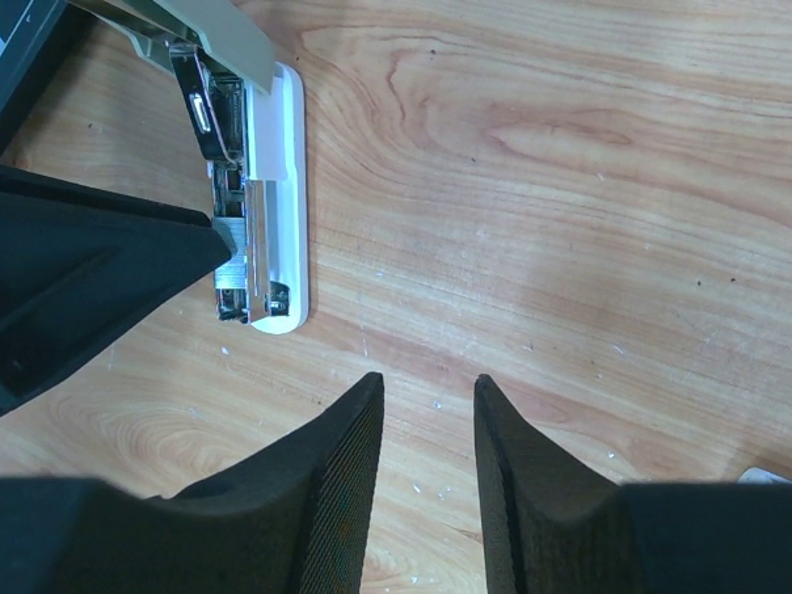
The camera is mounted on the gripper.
The arm's lateral step to align the jaws with the stapler near (194, 36) is 71 mm to the left.
